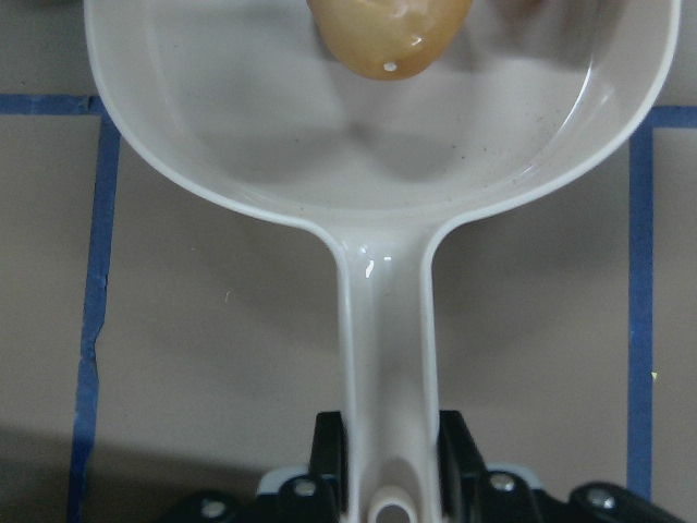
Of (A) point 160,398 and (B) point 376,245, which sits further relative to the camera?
(A) point 160,398

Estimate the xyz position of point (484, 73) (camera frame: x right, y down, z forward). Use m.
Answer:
(0.058, -0.082, 0.221)

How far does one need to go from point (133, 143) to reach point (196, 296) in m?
0.077

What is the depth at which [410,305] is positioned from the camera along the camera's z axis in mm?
157

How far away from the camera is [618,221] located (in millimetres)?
216

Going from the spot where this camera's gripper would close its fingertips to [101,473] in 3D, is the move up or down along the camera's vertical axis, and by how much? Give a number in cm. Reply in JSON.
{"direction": "down", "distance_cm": 3.5}

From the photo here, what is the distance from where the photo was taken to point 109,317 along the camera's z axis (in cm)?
22.7

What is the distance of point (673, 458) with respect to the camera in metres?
0.207

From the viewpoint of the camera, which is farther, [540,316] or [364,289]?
[540,316]

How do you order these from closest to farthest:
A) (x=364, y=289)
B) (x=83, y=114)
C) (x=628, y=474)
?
(x=364, y=289)
(x=628, y=474)
(x=83, y=114)

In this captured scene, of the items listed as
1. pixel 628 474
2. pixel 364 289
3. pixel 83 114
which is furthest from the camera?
pixel 83 114

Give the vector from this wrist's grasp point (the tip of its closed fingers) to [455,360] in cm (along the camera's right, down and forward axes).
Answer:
(3.3, -1.6, 5.5)

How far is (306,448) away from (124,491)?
0.082 metres

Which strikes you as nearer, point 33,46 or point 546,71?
point 546,71

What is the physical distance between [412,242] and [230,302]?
0.099 meters

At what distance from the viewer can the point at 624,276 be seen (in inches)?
8.44

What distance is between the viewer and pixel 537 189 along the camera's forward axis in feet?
0.566

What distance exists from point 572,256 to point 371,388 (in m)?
0.115

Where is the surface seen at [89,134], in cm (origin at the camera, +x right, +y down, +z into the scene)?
(-12.2, -5.9, 23.6)

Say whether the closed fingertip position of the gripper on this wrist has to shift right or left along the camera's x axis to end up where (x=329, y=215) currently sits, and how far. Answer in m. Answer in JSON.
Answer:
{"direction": "left", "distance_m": 0.021}

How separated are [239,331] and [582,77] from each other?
0.602ft

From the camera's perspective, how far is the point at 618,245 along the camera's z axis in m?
0.215

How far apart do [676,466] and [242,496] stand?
7.14 inches

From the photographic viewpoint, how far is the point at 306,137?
226 millimetres

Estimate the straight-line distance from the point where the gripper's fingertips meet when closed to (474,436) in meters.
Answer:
0.068

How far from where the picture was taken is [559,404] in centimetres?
21.2

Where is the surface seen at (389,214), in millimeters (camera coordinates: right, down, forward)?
(17, -20, 218)
